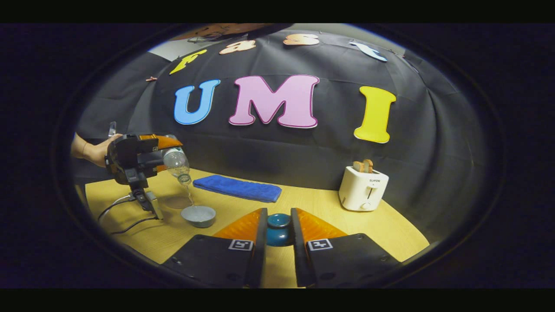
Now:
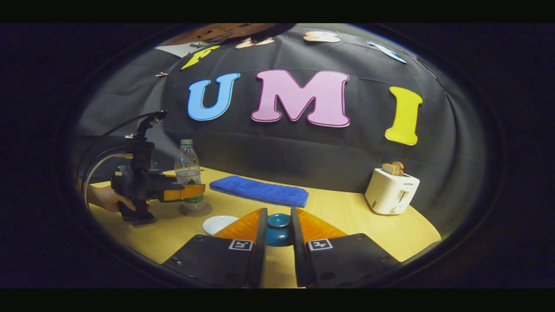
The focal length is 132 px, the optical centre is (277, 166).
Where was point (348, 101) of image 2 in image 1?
[317, 103]
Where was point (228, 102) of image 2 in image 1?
[209, 107]
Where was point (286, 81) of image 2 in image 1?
[260, 87]
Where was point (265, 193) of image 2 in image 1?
[241, 189]
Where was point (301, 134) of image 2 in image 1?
[273, 135]
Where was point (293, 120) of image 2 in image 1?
[265, 123]
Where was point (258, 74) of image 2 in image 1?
[236, 81]
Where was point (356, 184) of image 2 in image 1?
[327, 182]
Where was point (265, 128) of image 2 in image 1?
[241, 131]
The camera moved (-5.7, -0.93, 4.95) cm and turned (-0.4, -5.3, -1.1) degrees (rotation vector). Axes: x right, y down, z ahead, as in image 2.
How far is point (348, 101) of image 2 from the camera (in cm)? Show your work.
In image 1: (317, 103)
Lens distortion: too large to triangulate
Depth ~ 36.3 cm
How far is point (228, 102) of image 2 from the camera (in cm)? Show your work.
In image 1: (209, 107)
Lens distortion: too large to triangulate
Depth ~ 48.5 cm
